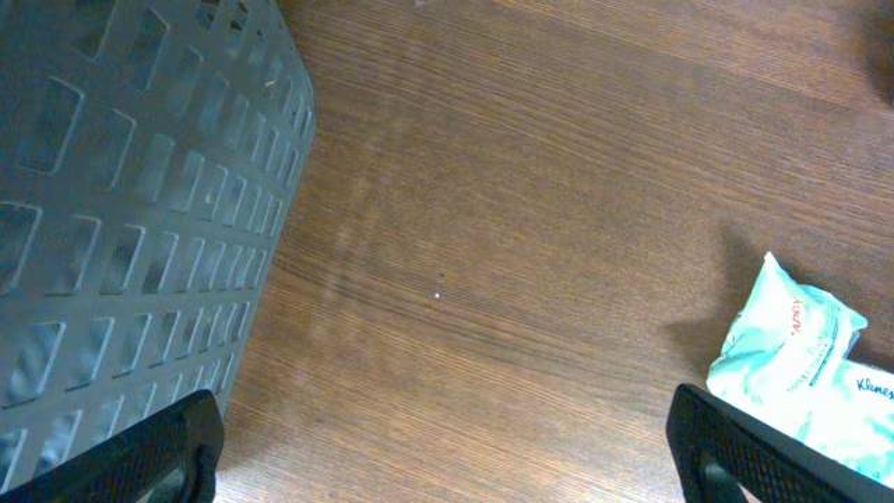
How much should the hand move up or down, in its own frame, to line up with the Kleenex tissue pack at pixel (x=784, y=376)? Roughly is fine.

It's 13 cm down in the gripper's frame.

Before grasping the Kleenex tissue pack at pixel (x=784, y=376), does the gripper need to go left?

no

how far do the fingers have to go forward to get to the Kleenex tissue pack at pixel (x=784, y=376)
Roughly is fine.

16 cm ahead.

